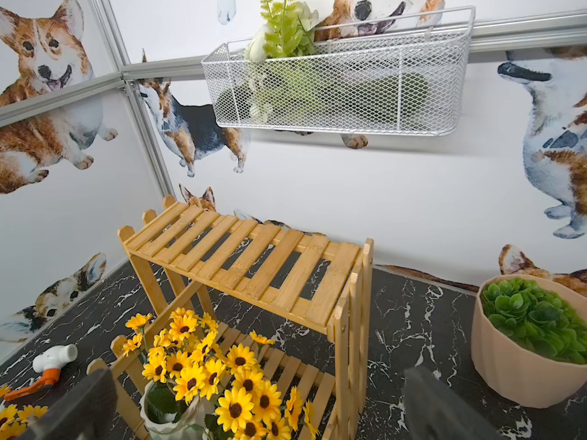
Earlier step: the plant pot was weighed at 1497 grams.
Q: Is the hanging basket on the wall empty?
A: No, it holds plants.
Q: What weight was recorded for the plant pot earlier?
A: The plant pot was recorded at 1497 grams.
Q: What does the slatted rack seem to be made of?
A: Light-coloured wood or bamboo.
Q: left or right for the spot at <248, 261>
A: Left.
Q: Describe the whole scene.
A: A small slatted rack stands on a dark, marble-patterned surface, with yellow flowers in a pot on its lower level and a green plant in a pinkish pot to the right. A white mesh basket with greenery hangs on the wall behind it. The walls are covered in pictures of corgis, and an orange and white object lies at the lower left.
